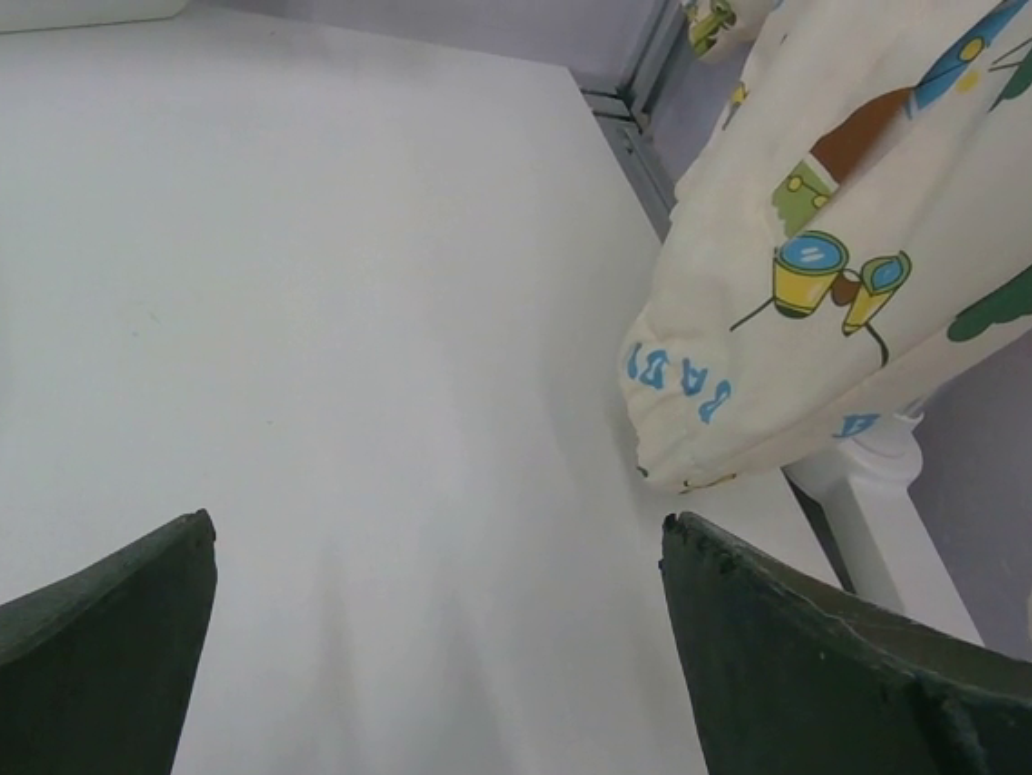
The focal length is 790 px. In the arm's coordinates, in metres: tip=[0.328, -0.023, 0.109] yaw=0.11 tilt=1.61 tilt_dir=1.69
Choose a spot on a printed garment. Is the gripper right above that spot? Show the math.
Printed garment: at (925, 189)
Where the gripper would land: (350, 725)
Offset right in the picture ≈ 0.108 m
Offset up in the picture ≈ 0.082 m
Picture right, in the arm's axes = (cos(yaw), sin(yaw)) = (cos(0.11), sin(0.11)) = (0.994, 0.110)
Picture up, in the arm's axes = (-sin(yaw), cos(yaw)) = (-0.110, 0.994)
Move = offset right × picture right + offset up × picture up = 0.108 × (0.994, 0.110) + 0.082 × (-0.110, 0.994) = (0.098, 0.093) m
Goal = tip + move = (0.328, -0.023) + (0.098, 0.093) = (0.426, 0.070) m
Distance to move = √(0.098² + 0.093²) = 0.135 m
Lined up (within 0.02 m)? 0.135 ≥ 0.02, so no
